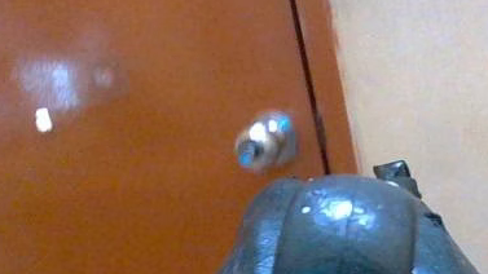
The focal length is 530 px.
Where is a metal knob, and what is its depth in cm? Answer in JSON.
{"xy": [267, 142], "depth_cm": 53.8}
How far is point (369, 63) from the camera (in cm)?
51.8
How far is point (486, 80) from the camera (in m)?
0.47
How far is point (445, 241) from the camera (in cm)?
7.0
